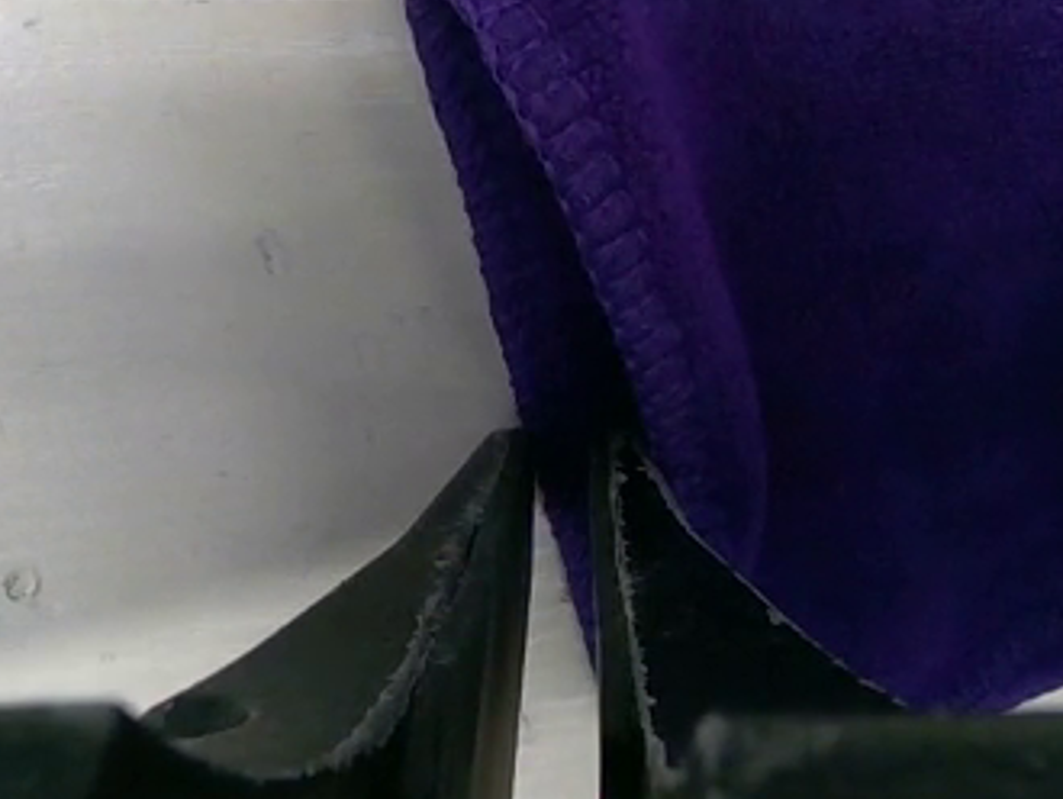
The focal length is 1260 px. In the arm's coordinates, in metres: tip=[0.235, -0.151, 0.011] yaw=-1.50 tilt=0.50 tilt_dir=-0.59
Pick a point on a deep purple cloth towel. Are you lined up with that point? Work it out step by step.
Deep purple cloth towel: at (1032, 194)
Where the gripper would land: (563, 443)
Offset right in the image: about 0.059 m
Offset up in the image: about 0.025 m
Image right, in the arm's axes = (cos(yaw), sin(yaw)) = (cos(-1.50), sin(-1.50)) = (0.071, -0.997)
Image up, in the arm's axes = (-sin(yaw), cos(yaw)) = (0.997, 0.071)
Move = offset right * image right + offset up * image up = 0.059 * (0.071, -0.997) + 0.025 * (0.997, 0.071) = (0.029, -0.057) m
Target = tip + move = (0.235, -0.151) + (0.029, -0.057) = (0.264, -0.208) m
Distance to move = sqrt(0.029^2 + (-0.057)^2) = 0.064 m
Lined up (within 0.02 m)? 0.064 >= 0.02, so no
